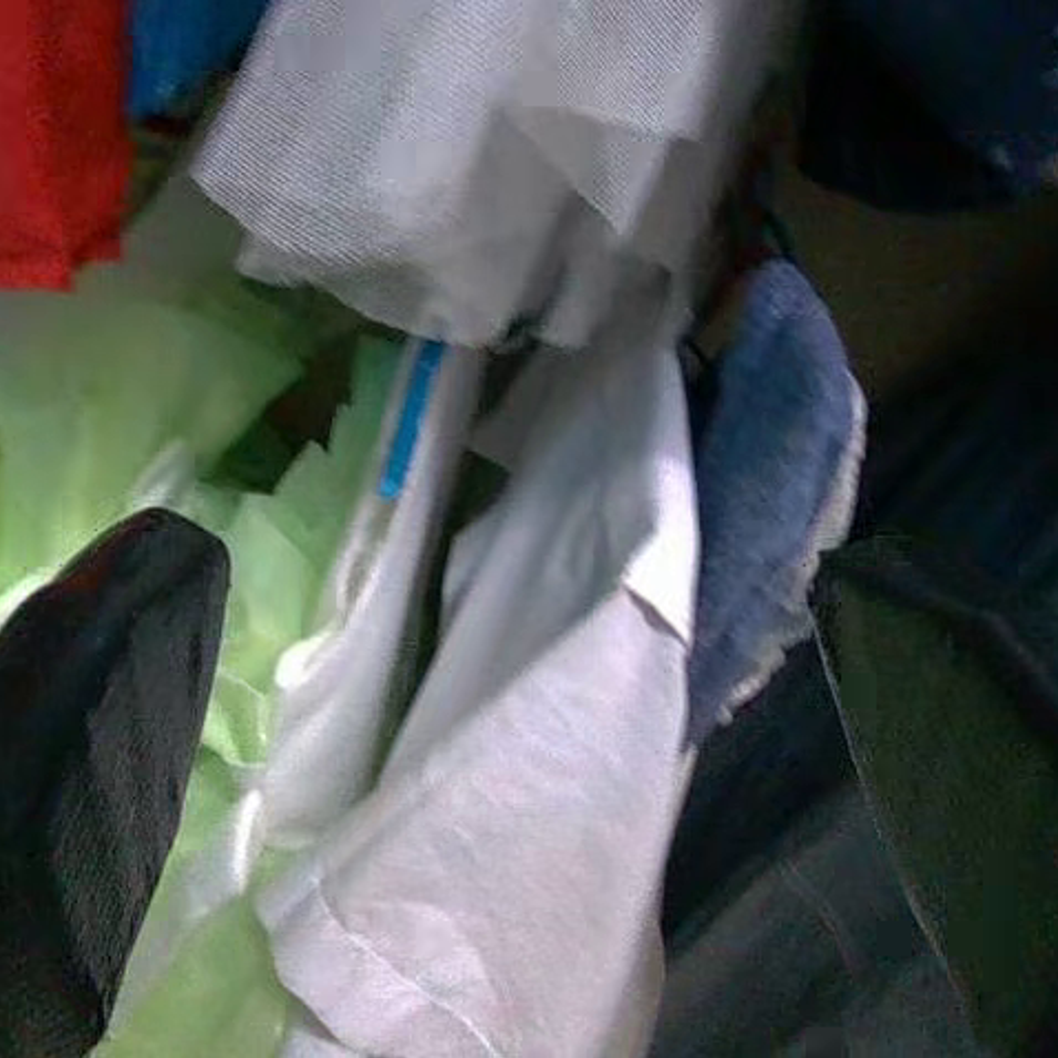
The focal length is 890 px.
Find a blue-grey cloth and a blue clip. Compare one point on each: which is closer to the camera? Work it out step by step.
Blue-grey cloth: pixel (778, 408), depth ~ 22.8 cm
Blue clip: pixel (423, 370), depth ~ 27.0 cm
Comparison: 22.8 < 27.0
Answer: blue-grey cloth
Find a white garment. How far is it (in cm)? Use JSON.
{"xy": [474, 917], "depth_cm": 24.1}
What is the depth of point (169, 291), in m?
0.385
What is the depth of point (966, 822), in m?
0.074
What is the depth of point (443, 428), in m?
0.298
